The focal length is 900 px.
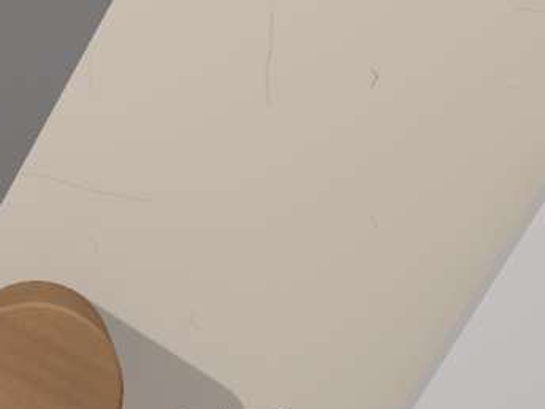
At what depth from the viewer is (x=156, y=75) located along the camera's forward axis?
0.188 m

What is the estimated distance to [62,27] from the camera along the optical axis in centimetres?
18.4

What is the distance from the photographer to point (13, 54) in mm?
181

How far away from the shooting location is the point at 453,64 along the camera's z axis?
20.4cm

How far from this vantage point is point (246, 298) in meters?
0.195

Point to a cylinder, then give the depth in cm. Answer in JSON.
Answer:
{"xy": [30, 382], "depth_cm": 15.2}

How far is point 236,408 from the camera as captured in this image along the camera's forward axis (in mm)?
195

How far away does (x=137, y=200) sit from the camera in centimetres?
18.8
